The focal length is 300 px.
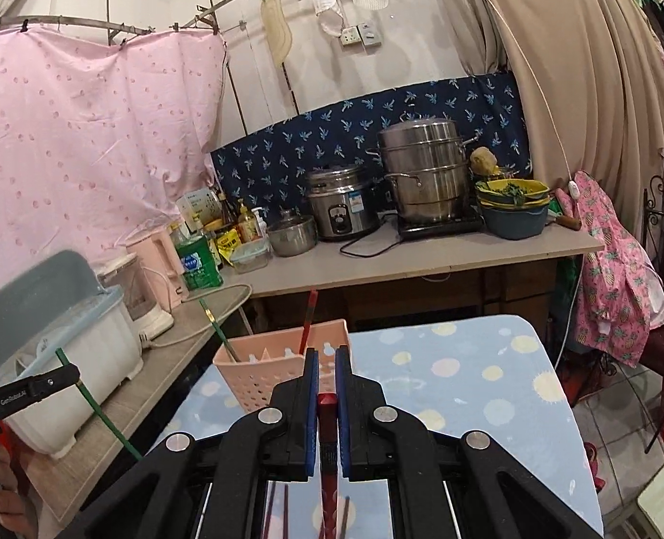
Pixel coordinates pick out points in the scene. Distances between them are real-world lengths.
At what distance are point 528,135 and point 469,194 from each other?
40.3 cm

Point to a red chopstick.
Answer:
[327, 422]

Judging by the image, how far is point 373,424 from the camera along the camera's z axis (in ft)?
0.226

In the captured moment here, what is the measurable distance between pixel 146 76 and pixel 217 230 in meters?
0.777

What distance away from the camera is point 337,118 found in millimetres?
1138

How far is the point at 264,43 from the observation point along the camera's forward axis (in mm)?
1125

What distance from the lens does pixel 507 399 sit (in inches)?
13.35

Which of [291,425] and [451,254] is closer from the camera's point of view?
[291,425]

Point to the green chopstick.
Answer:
(118, 435)

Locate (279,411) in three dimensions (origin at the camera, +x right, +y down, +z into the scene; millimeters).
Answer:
(-14, 39, 74)

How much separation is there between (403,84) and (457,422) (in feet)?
4.273

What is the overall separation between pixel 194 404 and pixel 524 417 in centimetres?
57.4

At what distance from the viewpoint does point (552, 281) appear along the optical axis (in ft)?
2.499

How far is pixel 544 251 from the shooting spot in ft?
2.118

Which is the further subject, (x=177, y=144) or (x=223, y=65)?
(x=223, y=65)

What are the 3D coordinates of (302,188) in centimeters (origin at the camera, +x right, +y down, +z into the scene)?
(-13.4, -37.4, 133.9)

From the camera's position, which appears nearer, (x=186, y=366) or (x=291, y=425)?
(x=291, y=425)

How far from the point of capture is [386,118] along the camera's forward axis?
1099 millimetres

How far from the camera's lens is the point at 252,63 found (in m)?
1.181
